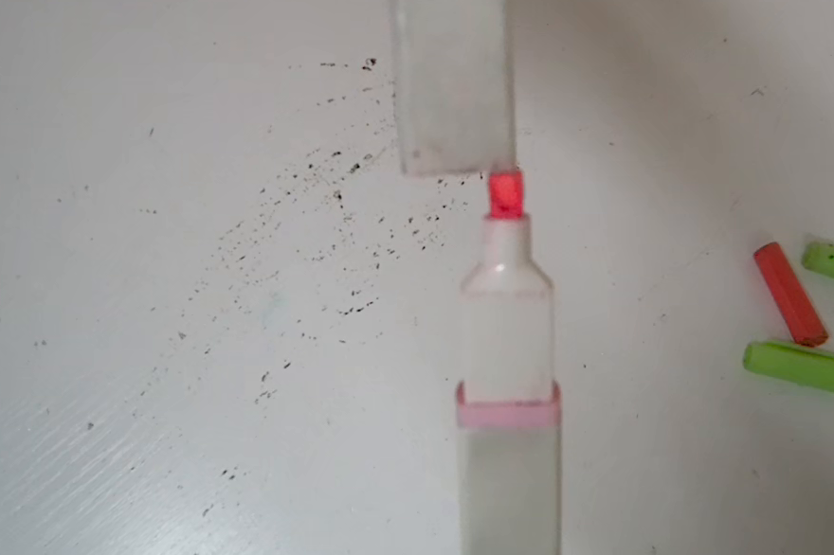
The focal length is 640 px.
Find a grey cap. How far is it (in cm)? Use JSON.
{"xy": [453, 33], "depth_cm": 6.9}
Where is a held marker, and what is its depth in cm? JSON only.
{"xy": [510, 515], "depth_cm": 8.1}
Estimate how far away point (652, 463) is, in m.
0.242
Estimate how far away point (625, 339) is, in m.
0.256
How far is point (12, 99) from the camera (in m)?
0.281
